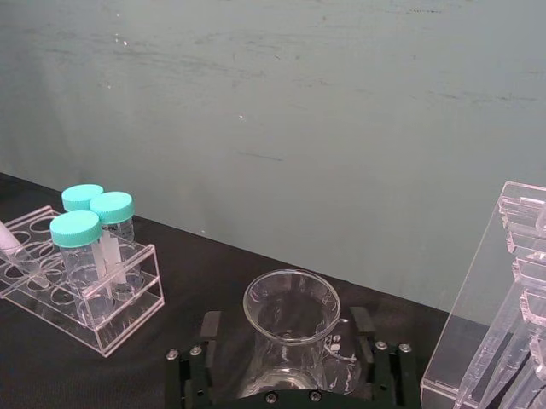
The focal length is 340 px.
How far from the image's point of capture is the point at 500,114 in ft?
1.80

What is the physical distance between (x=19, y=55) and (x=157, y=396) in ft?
3.73

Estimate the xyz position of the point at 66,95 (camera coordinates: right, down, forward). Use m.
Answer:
(-0.597, -0.323, 0.971)

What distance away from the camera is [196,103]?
79.8 centimetres

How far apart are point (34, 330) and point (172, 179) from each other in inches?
26.34

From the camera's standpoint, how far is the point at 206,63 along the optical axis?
0.74 m

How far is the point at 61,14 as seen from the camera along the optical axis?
2.772 feet

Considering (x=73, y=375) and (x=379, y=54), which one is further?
(x=379, y=54)

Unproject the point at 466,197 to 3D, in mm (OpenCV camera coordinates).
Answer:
(371, -16, 635)

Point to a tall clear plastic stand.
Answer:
(503, 316)

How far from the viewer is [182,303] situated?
1.148ft

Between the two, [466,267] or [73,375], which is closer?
[73,375]

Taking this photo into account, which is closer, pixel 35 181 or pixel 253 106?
pixel 253 106

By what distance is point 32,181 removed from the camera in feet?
4.23

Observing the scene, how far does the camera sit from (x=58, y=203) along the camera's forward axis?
0.52 meters

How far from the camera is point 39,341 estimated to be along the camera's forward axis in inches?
11.89

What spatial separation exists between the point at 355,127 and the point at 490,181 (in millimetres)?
264

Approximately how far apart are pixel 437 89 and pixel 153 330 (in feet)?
1.86
